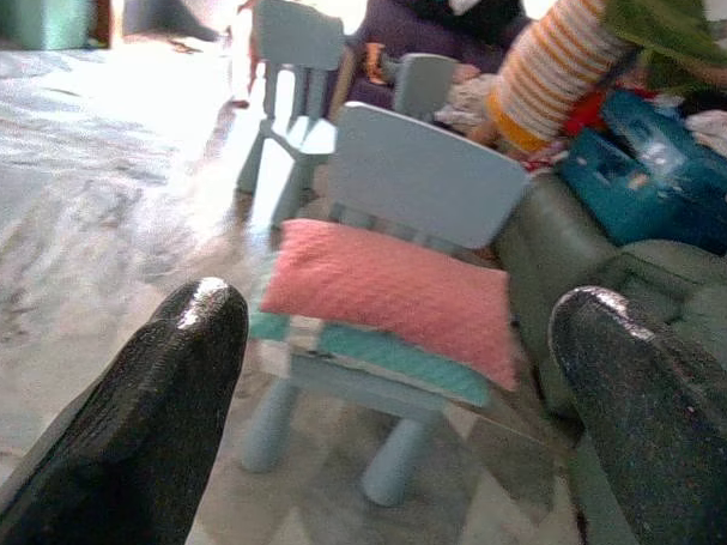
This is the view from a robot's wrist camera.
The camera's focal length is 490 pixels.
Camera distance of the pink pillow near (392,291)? 77.7 centimetres
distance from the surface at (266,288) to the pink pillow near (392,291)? 19.7 centimetres
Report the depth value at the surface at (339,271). 78.2 centimetres
